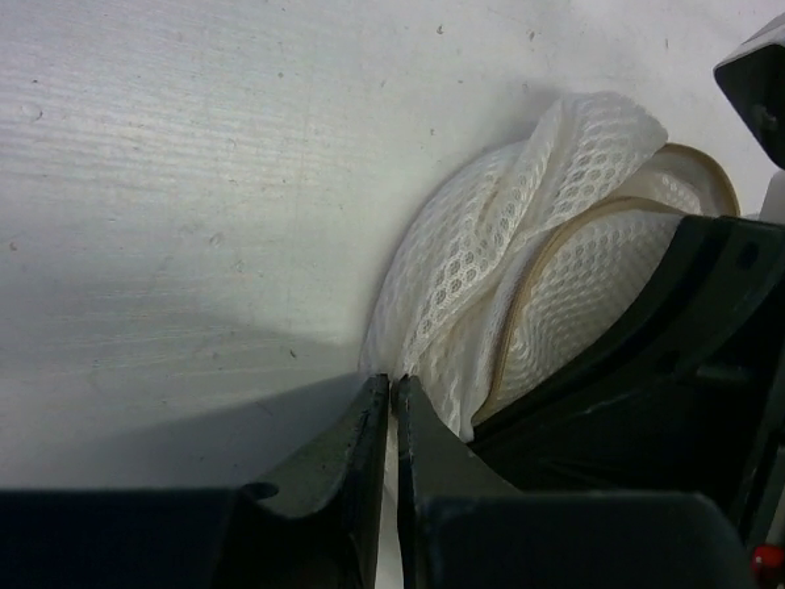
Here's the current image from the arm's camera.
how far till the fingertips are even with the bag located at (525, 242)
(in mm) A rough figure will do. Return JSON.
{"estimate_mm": 30}
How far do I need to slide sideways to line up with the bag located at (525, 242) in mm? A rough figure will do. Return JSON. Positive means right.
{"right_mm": 36}
